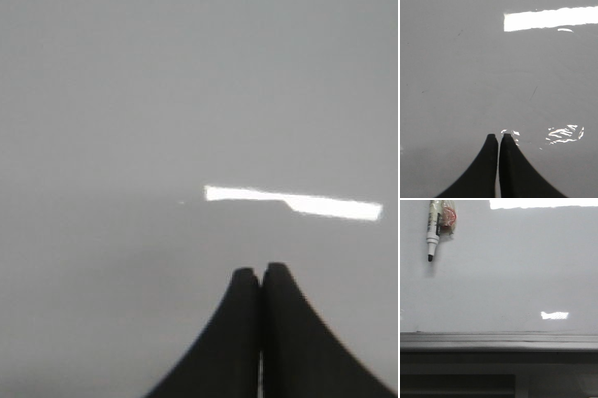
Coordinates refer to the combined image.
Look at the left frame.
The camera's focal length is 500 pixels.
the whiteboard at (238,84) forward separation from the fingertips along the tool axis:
88 mm
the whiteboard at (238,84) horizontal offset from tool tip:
8 mm left
